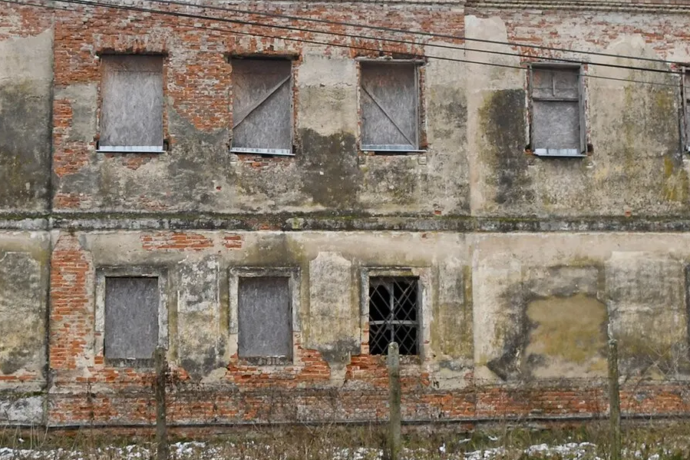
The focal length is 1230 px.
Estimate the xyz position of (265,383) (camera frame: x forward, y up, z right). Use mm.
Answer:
(17985, -2233, -1170)

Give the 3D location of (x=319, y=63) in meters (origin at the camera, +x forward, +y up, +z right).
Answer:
(18.61, 2.53, -0.39)

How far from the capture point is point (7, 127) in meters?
18.1

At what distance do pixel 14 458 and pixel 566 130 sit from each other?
10713 millimetres

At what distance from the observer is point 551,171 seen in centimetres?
1929

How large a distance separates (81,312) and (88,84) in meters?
3.36

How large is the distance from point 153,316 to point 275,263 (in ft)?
6.45

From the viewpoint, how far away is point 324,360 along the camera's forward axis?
18.2m

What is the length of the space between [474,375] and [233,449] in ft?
21.2

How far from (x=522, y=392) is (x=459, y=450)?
5.09 m

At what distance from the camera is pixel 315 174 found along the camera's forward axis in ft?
60.4

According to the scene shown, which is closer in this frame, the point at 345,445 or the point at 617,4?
the point at 345,445

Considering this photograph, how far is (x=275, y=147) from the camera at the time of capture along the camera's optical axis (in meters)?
18.5

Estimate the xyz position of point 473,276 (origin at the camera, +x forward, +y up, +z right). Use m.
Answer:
(18.78, -0.69, 1.92)

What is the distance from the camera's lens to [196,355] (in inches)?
706

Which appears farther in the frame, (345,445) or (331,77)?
(331,77)

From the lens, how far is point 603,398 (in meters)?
19.1

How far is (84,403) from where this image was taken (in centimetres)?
1755

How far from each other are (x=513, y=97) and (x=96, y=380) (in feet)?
25.2

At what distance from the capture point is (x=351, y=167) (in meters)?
18.5
